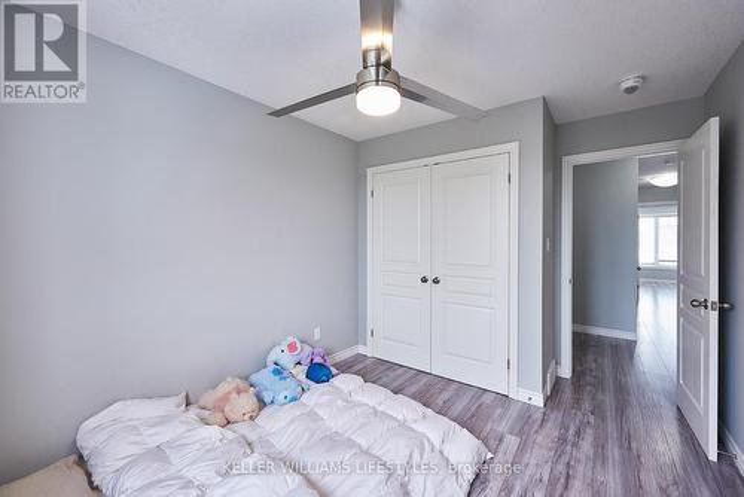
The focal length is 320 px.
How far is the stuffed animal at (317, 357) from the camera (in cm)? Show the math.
Opposite edges: (299, 361), (330, 362)
True span ~ 26.0 cm
Apparent span = sqrt((330 - 299)**2 + (362 - 361)**2) = 31 px
Depth = focal length * true span / apparent span = 320 * 26.0 / 31 = 268.4 cm
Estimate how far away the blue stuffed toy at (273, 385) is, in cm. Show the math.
Opposite edges: (266, 366), (289, 403)
True span ~ 31.3 cm
Apparent span = sqrt((289 - 266)**2 + (403 - 366)**2) = 44 px
Depth = focal length * true span / apparent span = 320 * 31.3 / 44 = 227.6 cm
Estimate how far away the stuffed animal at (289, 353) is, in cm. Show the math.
Opposite edges: (268, 353), (311, 353)
True span ~ 35.3 cm
Apparent span = 311 - 268 = 43 px
Depth = focal length * true span / apparent span = 320 * 35.3 / 43 = 262.7 cm
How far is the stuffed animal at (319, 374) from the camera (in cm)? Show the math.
Opposite edges: (305, 374), (333, 374)
True span ~ 21.9 cm
Apparent span = 333 - 305 = 28 px
Depth = focal length * true span / apparent span = 320 * 21.9 / 28 = 250.3 cm
